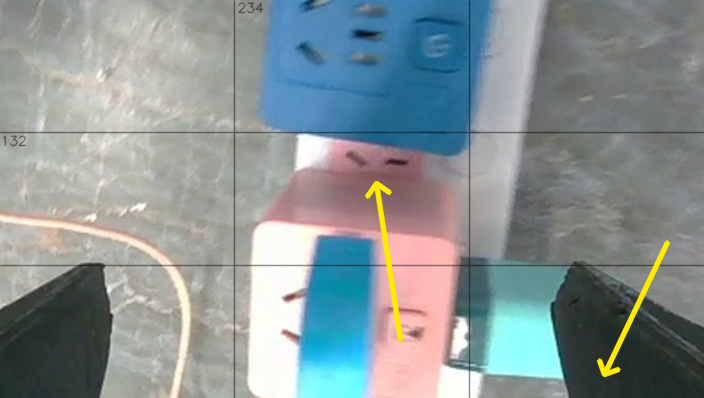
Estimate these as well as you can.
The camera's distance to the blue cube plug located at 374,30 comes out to 8.0 inches.
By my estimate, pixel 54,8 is 11.8 inches from the camera.
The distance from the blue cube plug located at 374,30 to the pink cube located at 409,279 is 2.8 inches.
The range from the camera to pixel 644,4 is 11.1 inches.
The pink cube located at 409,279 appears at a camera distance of 8.8 inches.
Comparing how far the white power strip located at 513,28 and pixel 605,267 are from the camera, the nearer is the white power strip located at 513,28.
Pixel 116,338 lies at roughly 13.4 inches from the camera.
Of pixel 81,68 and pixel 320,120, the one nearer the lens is pixel 320,120.
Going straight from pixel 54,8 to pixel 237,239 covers 4.6 inches.
